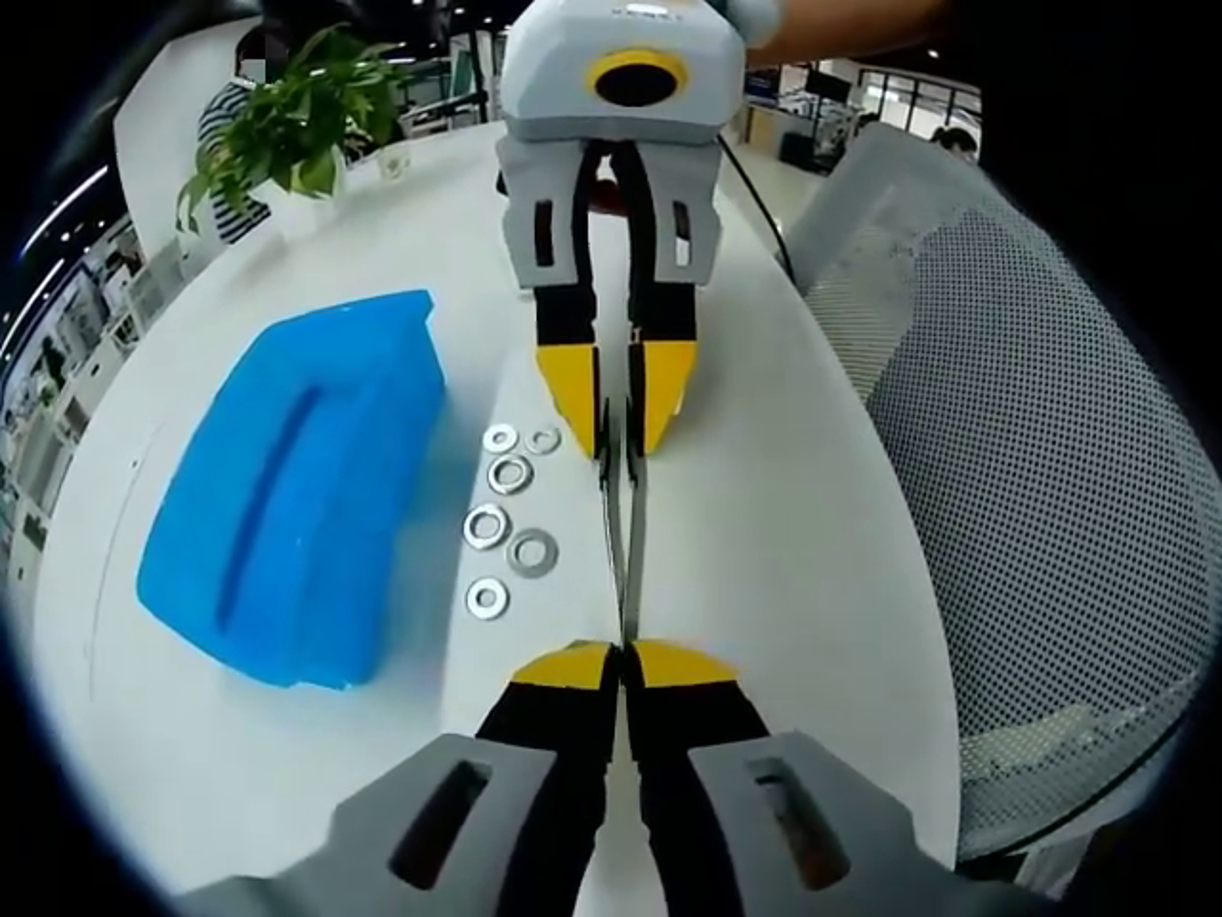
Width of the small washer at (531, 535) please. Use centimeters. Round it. Something like 2 centimeters.
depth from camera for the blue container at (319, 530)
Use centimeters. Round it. The blue container at (319, 530) sits about 9 centimeters away.
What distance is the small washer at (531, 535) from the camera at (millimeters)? Around 146 millimeters.
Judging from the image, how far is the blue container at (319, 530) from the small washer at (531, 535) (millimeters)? approx 77 millimeters
